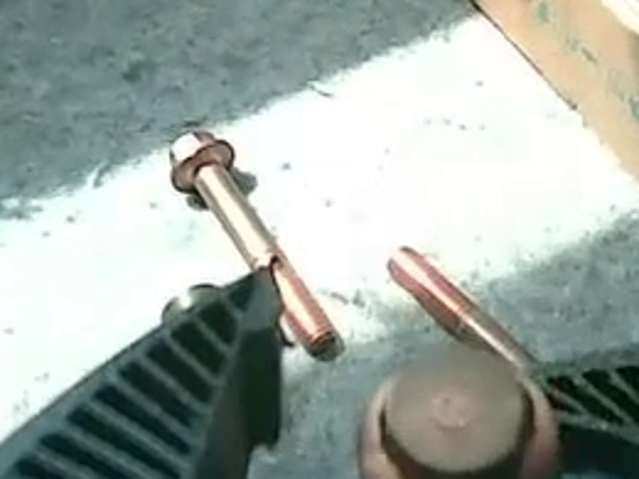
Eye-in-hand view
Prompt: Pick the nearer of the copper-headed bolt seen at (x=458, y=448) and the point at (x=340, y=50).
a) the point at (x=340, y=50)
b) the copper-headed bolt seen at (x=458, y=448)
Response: b)

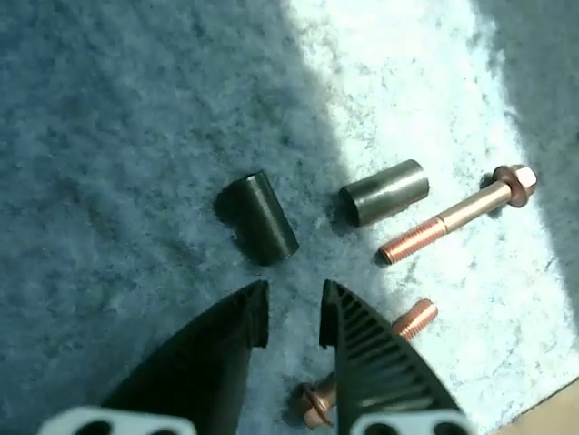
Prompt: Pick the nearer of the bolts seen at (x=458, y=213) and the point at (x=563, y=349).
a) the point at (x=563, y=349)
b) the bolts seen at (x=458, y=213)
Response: b)

